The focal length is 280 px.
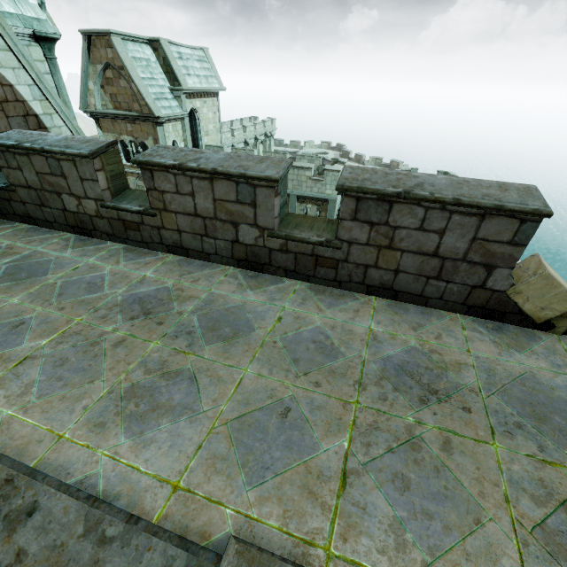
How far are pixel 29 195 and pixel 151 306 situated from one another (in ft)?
13.1

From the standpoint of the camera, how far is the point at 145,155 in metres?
4.45

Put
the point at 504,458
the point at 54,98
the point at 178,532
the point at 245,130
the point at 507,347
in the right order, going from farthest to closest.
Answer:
the point at 245,130 > the point at 54,98 > the point at 507,347 > the point at 504,458 > the point at 178,532

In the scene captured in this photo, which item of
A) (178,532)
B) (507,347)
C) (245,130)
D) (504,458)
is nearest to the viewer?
(178,532)

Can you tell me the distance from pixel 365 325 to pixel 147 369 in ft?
9.07

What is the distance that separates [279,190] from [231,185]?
707 millimetres

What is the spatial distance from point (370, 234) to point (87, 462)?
3.91 meters

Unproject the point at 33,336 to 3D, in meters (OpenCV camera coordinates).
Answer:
(-3.10, 0.65, 3.51)

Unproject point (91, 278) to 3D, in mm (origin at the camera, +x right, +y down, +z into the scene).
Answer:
(-3071, -78, 4539)

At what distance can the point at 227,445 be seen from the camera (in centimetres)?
254

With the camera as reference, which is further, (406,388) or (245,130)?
(245,130)

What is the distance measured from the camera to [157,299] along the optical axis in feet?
13.7

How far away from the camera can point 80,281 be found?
4.47m

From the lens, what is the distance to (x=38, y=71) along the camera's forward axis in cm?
730

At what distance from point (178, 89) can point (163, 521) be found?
25928 millimetres

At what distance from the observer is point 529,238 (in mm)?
3375

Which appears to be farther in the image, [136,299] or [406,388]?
[136,299]

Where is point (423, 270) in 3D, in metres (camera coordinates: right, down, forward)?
(1.95, -0.18, 3.96)

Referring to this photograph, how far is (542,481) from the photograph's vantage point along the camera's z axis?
7.87ft

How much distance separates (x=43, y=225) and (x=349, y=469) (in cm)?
714

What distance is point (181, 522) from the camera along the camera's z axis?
2.09 m

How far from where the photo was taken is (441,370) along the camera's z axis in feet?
10.8

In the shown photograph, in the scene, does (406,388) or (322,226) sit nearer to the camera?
(406,388)
